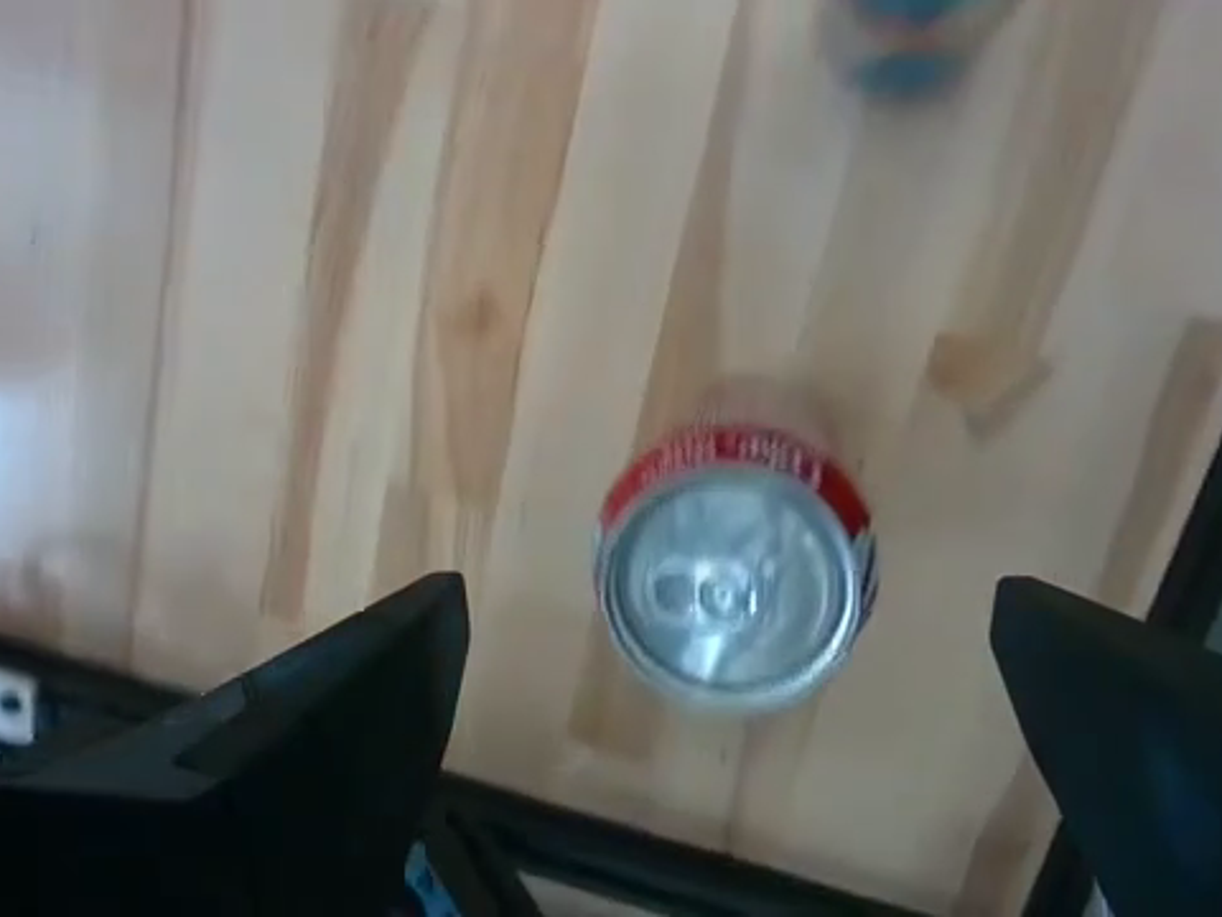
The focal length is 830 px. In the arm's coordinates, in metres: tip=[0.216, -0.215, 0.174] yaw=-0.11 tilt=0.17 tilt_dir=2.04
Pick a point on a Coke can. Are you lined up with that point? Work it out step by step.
Coke can: pixel (737, 538)
Spot straight below the gripper: (736, 499)
Error right in the picture ≈ 0.001 m
Error up in the picture ≈ -0.008 m
Picture right, in the arm's axes = (cos(yaw), sin(yaw)) = (cos(-0.11), sin(-0.11)) = (0.994, -0.110)
Picture up, in the arm's axes = (-sin(yaw), cos(yaw)) = (0.110, 0.994)
Move = error right × picture right + error up × picture up = 0.001 × (0.994, -0.110) + (-0.008) × (0.110, 0.994) = (0.000, -0.008) m
New position = tip + move = (0.216, -0.215) + (0.000, -0.008) = (0.216, -0.223) m
Length of the move = √(0.000² + (-0.008)²) = 0.008 m
Lined up (within 0.02 m)? 0.008 < 0.02, so yes
